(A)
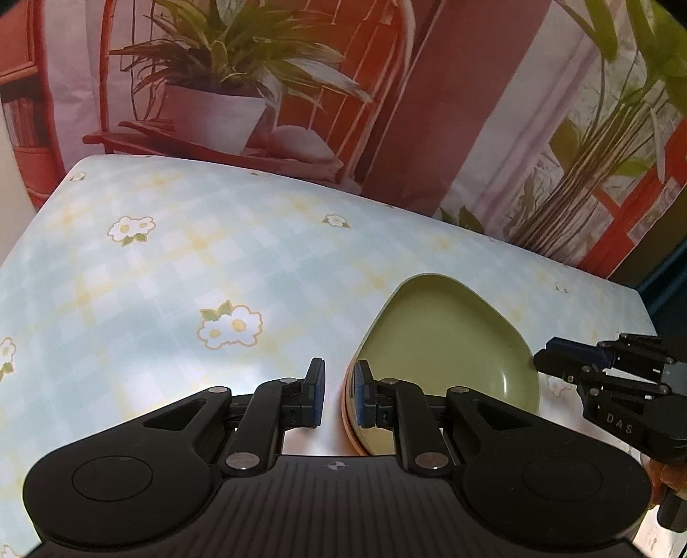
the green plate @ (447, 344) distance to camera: 0.218 m.
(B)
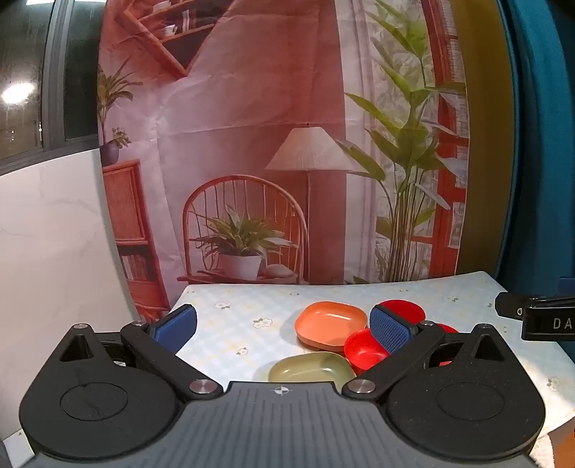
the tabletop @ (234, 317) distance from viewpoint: 0.653 m.
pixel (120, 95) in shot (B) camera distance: 0.714 m.
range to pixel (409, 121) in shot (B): 0.647 m.
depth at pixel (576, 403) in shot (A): 0.252 m.
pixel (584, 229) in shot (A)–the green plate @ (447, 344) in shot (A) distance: 0.397 m.
